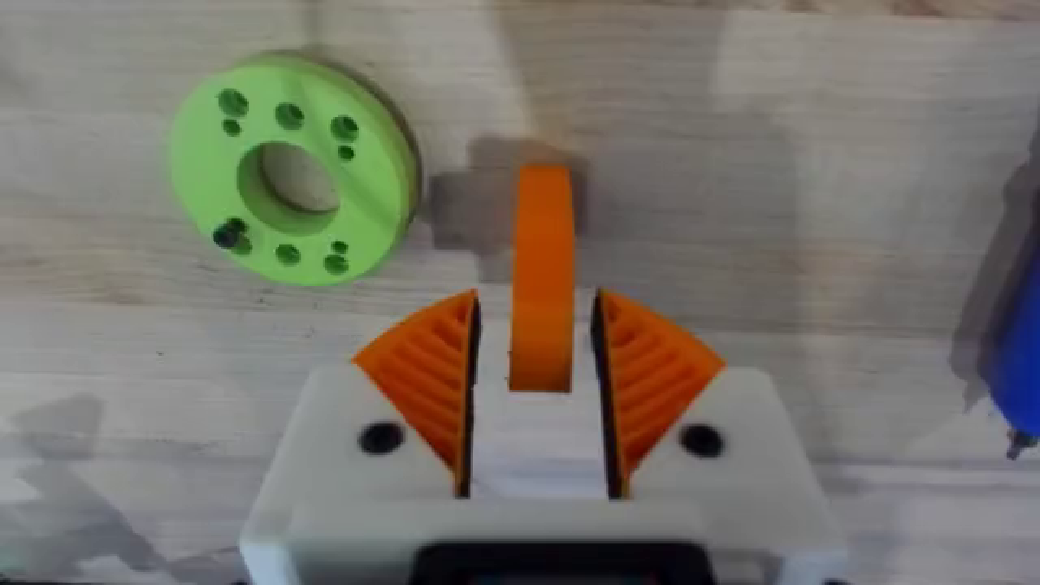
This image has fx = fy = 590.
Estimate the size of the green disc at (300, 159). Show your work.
Actual span ≈ 8.1 cm
Edge pixels: (228, 250), (360, 85)
Span in pixels = √((360 - 228)² + (250 - 85)²) = 211 px
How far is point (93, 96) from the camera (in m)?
0.227
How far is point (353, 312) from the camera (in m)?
0.278
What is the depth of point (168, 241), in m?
0.260
